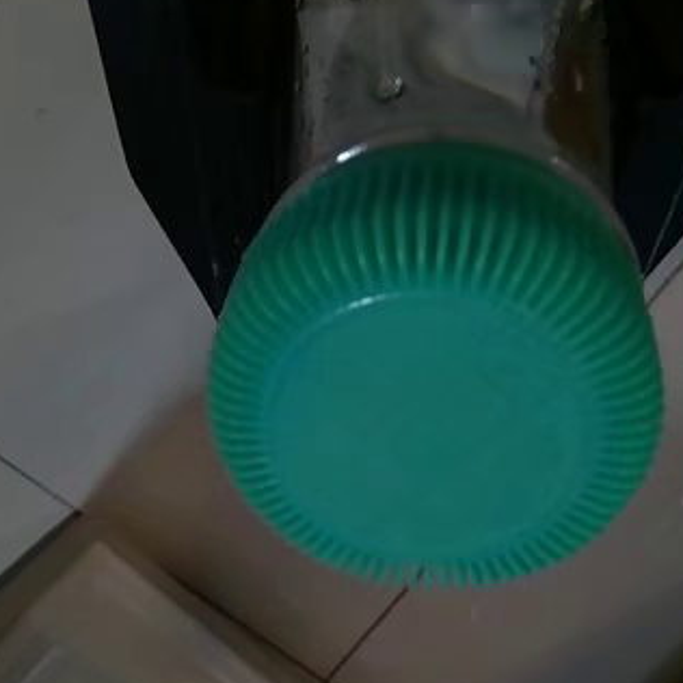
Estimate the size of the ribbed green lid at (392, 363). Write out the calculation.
Actual size ≈ 3.3 cm
Edges: (210, 363), (658, 363)
Size in pixels = 658 - 210 = 448 px
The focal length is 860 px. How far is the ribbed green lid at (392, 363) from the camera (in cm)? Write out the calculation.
Distance = focal length * actual size / size in pixels = 860 * 3.3 / 448 = 6.3 cm
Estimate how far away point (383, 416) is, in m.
0.06
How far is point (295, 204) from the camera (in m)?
0.07
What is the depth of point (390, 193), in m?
0.06
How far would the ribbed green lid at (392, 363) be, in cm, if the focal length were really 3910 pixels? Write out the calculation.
Distance = focal length * actual size / size in pixels = 3910 * 3.3 / 448 = 28.8 cm
